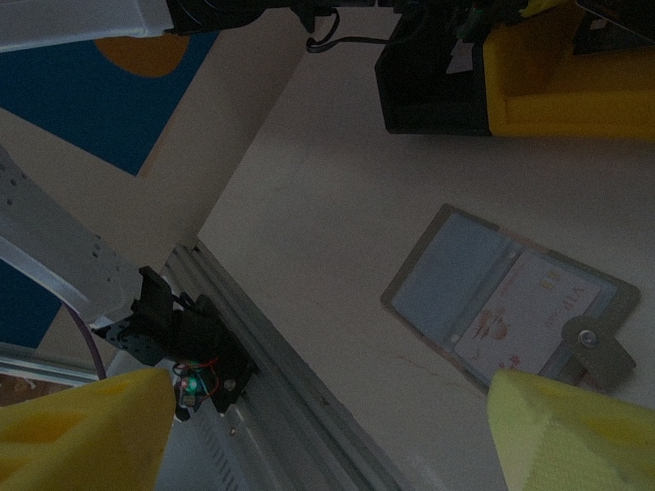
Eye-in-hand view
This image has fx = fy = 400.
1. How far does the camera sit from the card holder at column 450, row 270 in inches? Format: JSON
{"result_in": 12.5}
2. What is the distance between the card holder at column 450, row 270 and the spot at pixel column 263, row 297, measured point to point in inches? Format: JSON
{"result_in": 10.2}
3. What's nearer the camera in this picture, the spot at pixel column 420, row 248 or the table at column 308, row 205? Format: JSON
{"result": "spot at pixel column 420, row 248"}
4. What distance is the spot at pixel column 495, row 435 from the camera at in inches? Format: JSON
{"result_in": 3.6}
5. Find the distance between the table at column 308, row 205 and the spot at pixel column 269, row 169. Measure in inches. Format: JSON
{"result_in": 6.0}
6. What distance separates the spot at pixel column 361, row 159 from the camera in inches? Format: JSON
{"result_in": 18.6}
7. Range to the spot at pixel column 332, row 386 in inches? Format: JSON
{"result_in": 14.3}
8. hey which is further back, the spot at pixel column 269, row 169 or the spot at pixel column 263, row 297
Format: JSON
{"result": "spot at pixel column 269, row 169"}
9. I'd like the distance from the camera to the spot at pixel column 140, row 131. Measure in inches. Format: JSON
{"result_in": 26.9}
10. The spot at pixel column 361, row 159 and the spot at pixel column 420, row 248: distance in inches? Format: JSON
{"result_in": 6.4}
